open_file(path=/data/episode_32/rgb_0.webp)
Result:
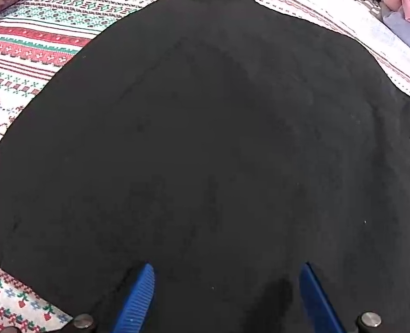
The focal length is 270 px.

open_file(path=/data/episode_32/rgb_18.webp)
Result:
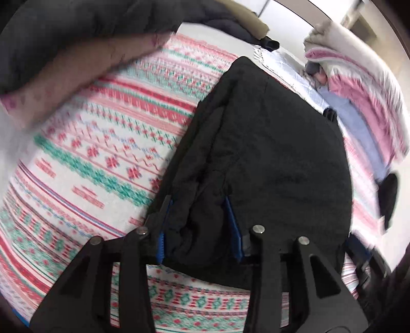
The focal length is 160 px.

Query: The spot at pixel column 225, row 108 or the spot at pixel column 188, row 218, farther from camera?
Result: The spot at pixel column 225, row 108.
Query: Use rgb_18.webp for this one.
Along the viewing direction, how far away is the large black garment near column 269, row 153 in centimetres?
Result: Approximately 16.2 cm.
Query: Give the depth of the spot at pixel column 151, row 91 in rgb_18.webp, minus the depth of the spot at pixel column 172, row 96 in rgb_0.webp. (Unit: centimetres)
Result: 3.1 cm.
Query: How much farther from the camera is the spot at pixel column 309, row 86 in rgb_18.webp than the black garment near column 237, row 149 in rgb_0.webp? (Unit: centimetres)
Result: 32.6 cm.
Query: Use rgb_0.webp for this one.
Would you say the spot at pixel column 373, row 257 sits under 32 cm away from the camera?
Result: Yes.
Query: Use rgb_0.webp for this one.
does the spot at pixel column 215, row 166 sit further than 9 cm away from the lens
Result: Yes.
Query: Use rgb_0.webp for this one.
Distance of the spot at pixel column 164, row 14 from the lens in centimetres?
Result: Approximately 22.8 cm.
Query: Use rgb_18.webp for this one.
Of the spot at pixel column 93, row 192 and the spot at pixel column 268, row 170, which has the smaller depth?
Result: The spot at pixel column 93, row 192.
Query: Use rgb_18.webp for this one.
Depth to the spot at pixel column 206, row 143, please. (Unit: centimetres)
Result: Approximately 15.3 cm.
